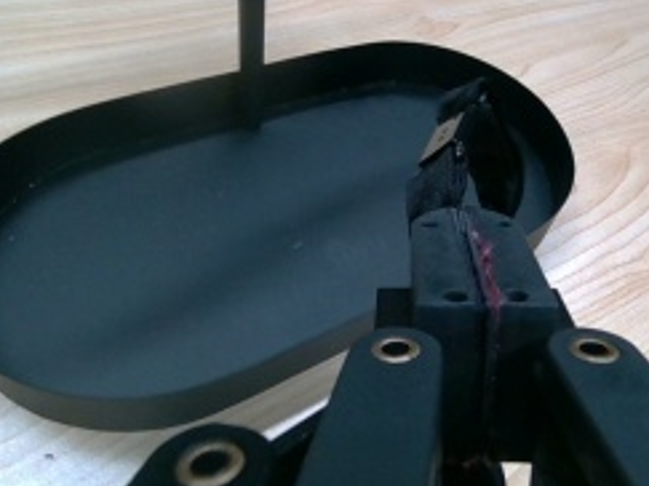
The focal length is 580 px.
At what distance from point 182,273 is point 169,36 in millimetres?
184

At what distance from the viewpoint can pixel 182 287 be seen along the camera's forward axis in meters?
0.26

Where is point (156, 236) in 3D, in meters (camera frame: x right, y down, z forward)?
(-0.075, -0.003, 0.275)

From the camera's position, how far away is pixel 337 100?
0.35m

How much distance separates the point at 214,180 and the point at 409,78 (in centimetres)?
14.2

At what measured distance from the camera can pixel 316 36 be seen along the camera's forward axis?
1.283ft

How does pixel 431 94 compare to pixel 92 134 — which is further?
pixel 431 94

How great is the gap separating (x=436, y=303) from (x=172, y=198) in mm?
228

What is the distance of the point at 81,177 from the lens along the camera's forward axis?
0.29m

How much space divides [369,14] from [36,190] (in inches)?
9.96

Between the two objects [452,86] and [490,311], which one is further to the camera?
[452,86]

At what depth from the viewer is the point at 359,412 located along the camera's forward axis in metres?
0.06

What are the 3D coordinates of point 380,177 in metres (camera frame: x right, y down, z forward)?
(0.031, -0.035, 0.311)

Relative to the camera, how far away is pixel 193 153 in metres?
0.31

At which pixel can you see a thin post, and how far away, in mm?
(252, 14), 265 mm

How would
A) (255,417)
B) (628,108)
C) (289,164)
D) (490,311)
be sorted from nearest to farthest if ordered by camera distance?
(490,311) < (255,417) < (289,164) < (628,108)

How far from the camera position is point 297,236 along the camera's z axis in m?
0.28

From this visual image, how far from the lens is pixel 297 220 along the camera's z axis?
0.943 ft
